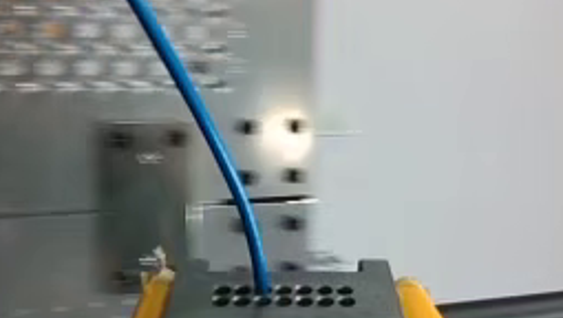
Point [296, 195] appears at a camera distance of 40.7 cm.
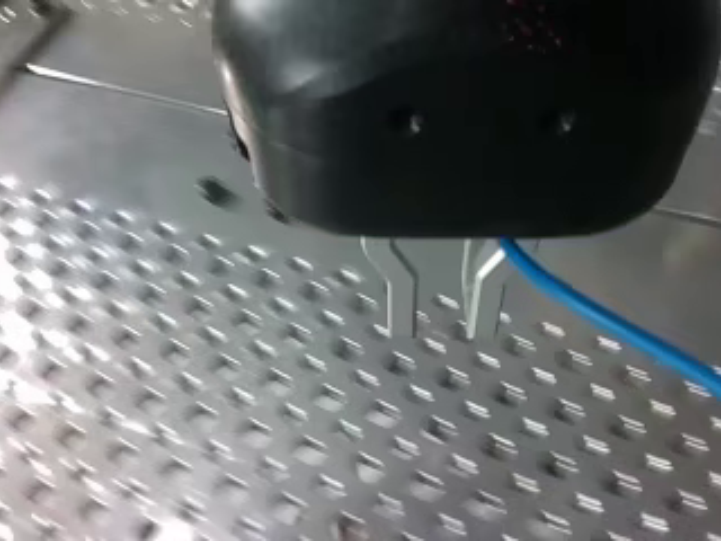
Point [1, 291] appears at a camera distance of 27.7 cm.
